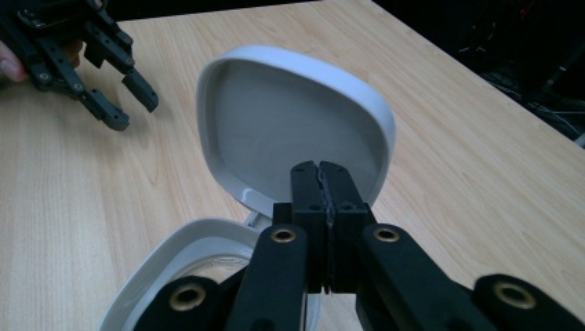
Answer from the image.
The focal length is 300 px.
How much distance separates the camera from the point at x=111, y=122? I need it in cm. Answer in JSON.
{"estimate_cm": 26.6}

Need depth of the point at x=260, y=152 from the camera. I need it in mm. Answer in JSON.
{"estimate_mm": 115}

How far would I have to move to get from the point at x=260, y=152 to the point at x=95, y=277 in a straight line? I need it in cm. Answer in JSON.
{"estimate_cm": 18.5}

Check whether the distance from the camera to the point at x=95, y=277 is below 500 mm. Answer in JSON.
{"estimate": true}

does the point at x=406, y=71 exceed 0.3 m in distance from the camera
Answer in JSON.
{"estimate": true}

